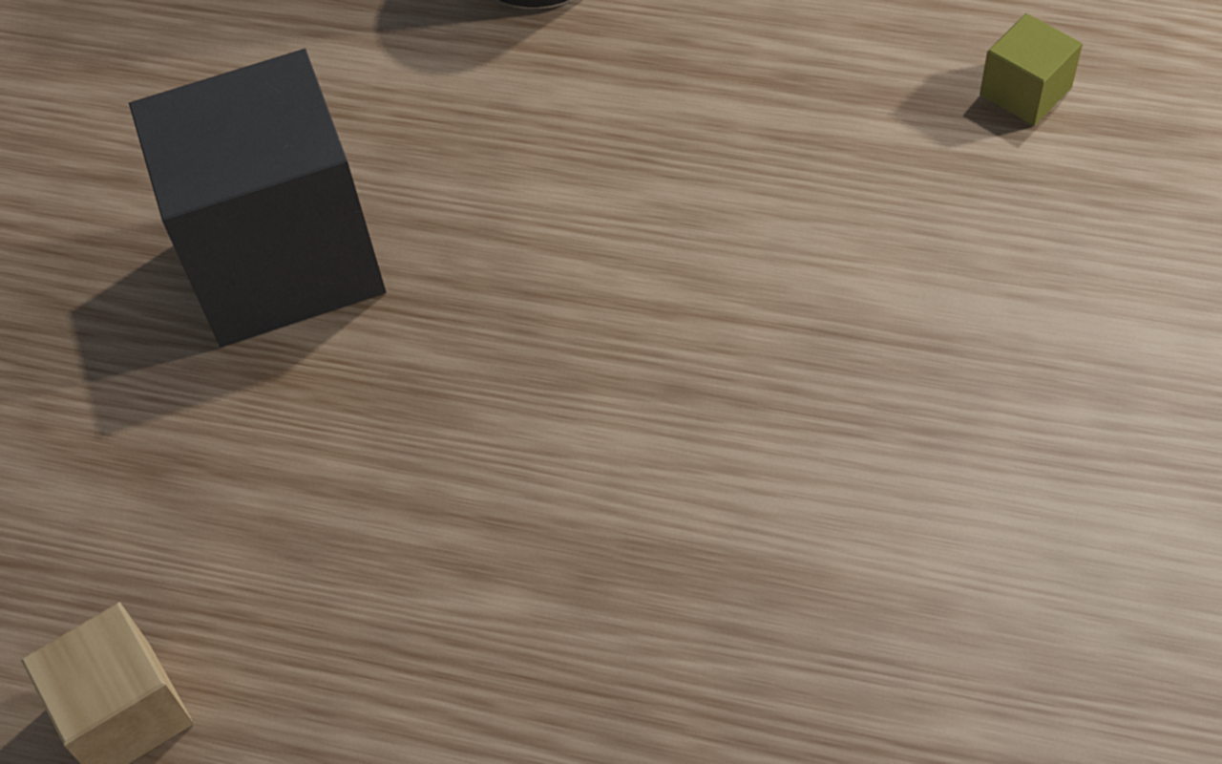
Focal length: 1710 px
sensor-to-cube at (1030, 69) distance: 32.0 in
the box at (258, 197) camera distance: 28.5 in
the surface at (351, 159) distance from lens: 33.5 in
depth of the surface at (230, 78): 29.7 in
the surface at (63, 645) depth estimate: 26.4 in
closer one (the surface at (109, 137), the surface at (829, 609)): the surface at (829, 609)
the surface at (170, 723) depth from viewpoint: 26.9 in
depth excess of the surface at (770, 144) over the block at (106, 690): 7.1 in
